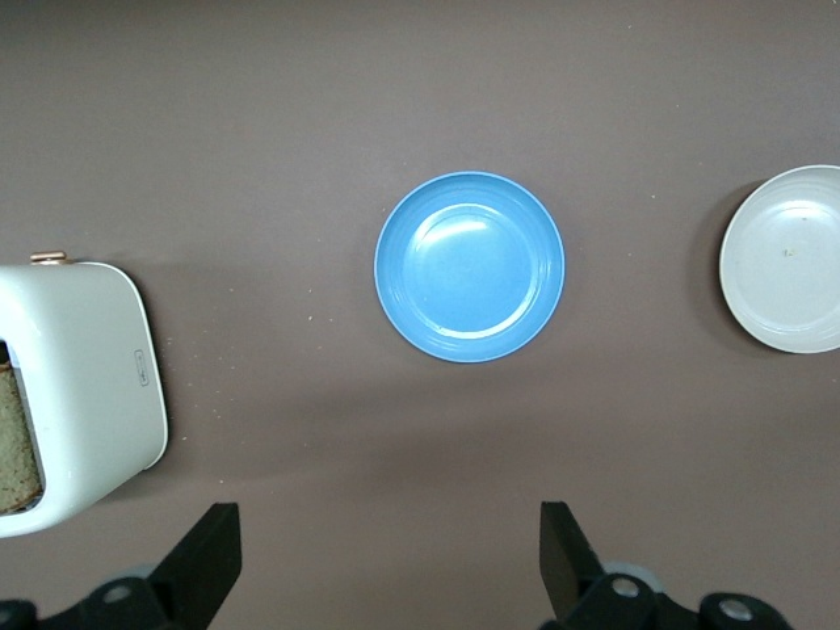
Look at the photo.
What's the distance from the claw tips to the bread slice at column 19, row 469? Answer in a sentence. The bread slice at column 19, row 469 is located 394 millimeters from the end effector's fingertips.
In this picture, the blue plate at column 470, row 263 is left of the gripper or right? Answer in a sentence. To reach the blue plate at column 470, row 263, the hand has to go right.
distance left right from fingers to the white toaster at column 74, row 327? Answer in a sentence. In the left-right direction, the white toaster at column 74, row 327 is displaced from the claw by 290 millimeters to the left.
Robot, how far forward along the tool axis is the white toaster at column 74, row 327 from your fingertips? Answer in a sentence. Along where the gripper points, the separation between its tips and the white toaster at column 74, row 327 is 270 millimeters.
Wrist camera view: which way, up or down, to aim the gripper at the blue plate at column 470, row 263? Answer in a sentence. In this camera frame, the fingers aim at the blue plate at column 470, row 263 once they move up.
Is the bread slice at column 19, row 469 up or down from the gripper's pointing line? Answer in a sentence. In the end effector's frame, the vertical direction toward the bread slice at column 19, row 469 is down.
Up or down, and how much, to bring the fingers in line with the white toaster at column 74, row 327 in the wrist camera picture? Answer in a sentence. Measured in the wrist cam image, the white toaster at column 74, row 327's vertical distance from the end effector's aim line is 33 millimeters up.
